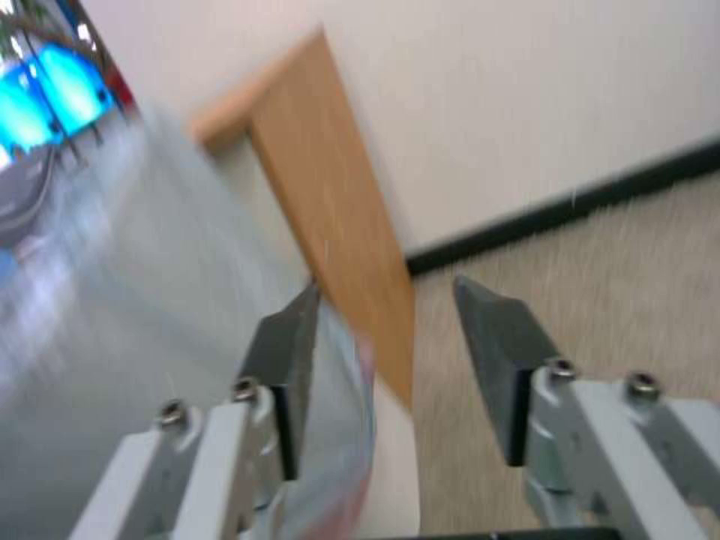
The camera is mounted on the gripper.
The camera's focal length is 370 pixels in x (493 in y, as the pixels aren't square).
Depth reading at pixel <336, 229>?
That's 49 centimetres.

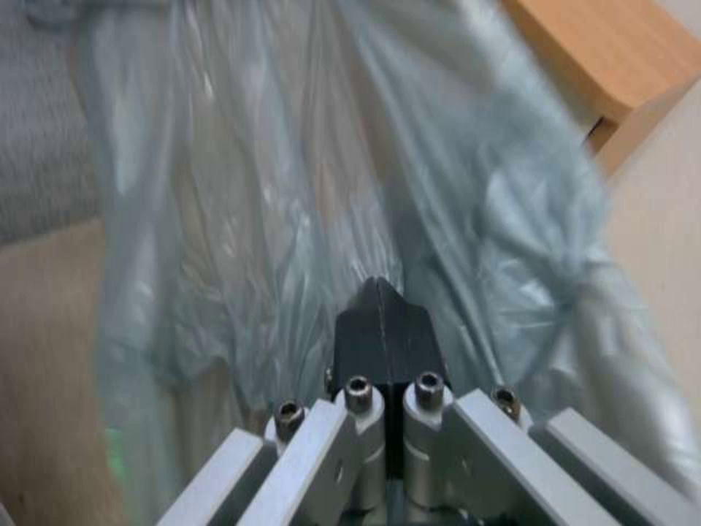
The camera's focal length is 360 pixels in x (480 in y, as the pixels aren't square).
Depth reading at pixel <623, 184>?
That's 58 centimetres.

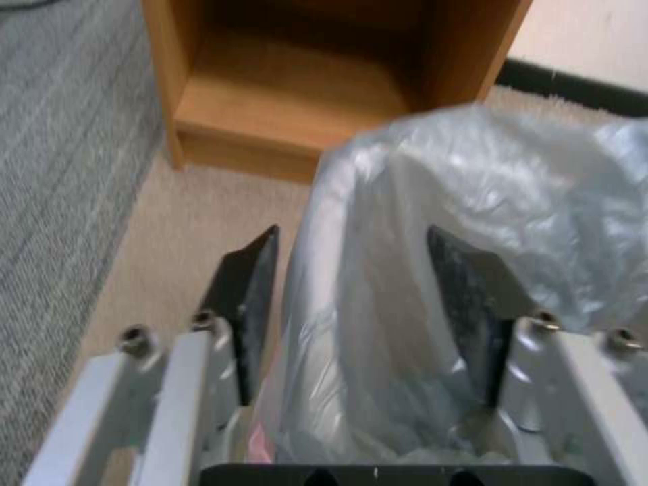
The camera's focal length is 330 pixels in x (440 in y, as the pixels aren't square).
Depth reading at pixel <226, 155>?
That's 47 centimetres.

